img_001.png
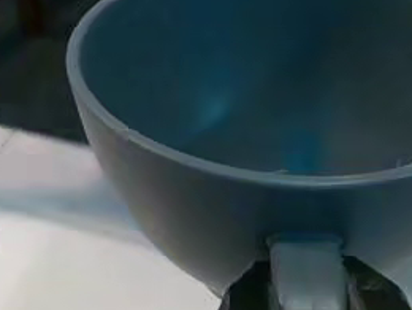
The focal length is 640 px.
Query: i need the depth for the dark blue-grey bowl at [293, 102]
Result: about 18.0 centimetres
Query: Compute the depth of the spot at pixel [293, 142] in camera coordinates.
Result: about 18.5 centimetres
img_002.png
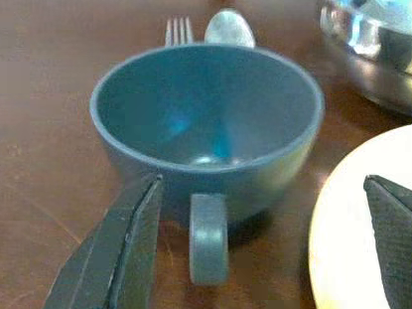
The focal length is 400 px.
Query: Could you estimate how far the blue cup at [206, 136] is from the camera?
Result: about 24.0 centimetres
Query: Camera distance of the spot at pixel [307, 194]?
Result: about 23.0 centimetres
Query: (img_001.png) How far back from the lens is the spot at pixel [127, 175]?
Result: about 11.3 centimetres
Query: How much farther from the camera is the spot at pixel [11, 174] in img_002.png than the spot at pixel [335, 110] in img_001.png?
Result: 6.7 centimetres
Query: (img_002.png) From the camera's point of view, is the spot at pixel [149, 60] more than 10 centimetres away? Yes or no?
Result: yes
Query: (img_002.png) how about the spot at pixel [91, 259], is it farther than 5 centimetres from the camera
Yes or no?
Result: yes
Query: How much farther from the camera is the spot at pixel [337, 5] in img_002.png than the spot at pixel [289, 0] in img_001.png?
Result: 8.6 centimetres
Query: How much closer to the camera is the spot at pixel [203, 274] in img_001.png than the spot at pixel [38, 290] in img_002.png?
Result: 6.3 centimetres
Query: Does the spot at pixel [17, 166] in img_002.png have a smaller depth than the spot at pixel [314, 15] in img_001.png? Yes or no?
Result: no
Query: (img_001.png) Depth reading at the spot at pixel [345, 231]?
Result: about 10.3 centimetres
